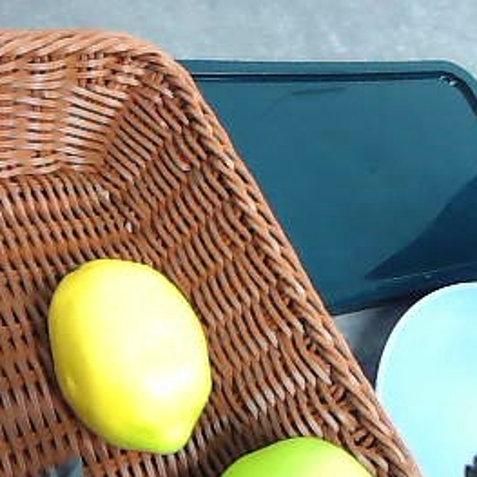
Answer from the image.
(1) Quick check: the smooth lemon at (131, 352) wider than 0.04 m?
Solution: Yes.
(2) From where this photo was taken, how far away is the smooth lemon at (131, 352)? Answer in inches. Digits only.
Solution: 11.4
